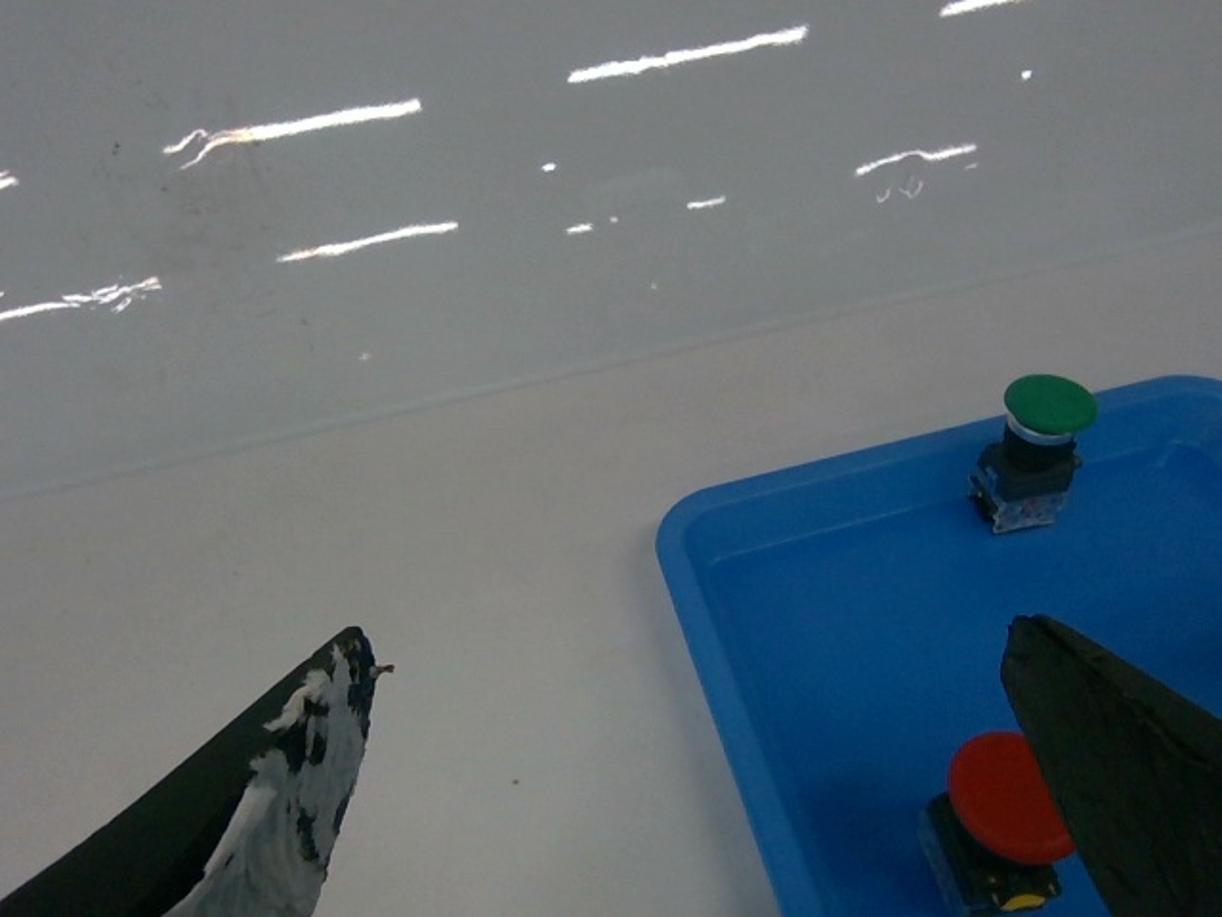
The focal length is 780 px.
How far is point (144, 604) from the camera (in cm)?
41.5
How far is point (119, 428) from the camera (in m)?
0.495
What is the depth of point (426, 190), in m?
0.477
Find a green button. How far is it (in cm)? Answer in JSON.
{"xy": [1051, 405], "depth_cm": 33.7}
